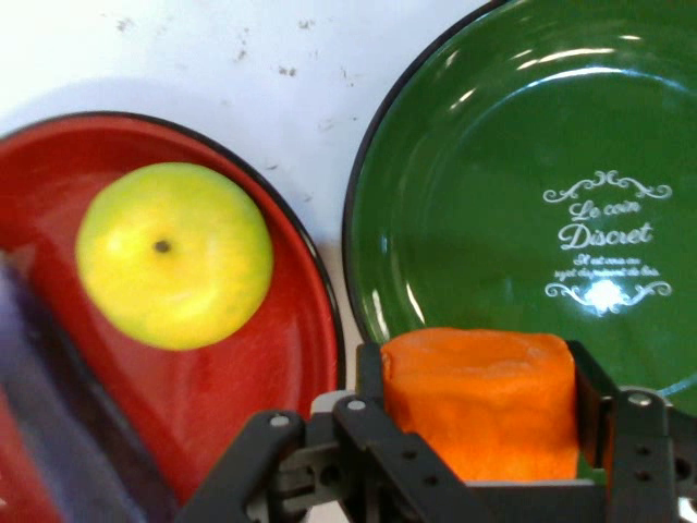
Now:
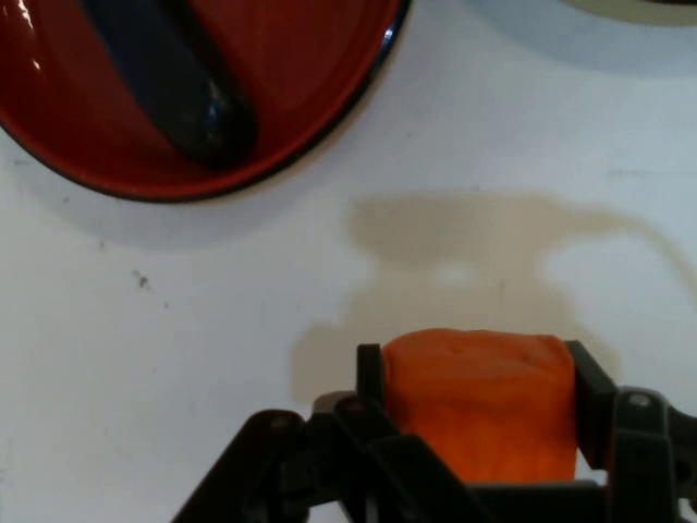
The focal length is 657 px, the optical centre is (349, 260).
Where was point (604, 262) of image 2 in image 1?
out of view
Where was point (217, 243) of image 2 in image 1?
out of view
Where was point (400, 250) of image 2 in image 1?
out of view
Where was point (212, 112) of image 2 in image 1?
out of view
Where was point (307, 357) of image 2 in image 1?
out of view
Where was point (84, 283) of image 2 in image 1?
out of view
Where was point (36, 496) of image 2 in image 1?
out of view
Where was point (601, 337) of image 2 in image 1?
out of view
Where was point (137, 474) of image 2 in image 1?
out of view
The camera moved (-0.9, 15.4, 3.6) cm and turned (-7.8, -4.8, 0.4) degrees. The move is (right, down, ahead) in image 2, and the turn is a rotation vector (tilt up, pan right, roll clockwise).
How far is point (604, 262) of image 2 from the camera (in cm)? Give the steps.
Match in image 1: out of view, so can't triangulate
Estimated depth ≈ 28.3 cm
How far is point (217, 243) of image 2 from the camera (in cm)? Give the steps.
Match in image 1: out of view, so can't triangulate
Estimated depth ≈ 33.0 cm
